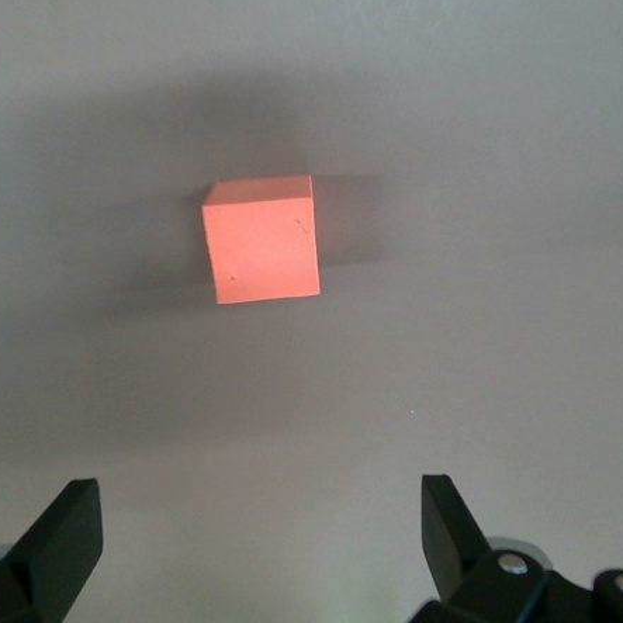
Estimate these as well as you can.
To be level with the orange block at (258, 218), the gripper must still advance 15.9 cm.
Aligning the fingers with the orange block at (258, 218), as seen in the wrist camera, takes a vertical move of 8.1 cm up.
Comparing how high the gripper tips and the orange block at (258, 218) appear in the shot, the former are lower.
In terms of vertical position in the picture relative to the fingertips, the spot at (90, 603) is further down.
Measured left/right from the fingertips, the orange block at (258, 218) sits 1.0 cm left.
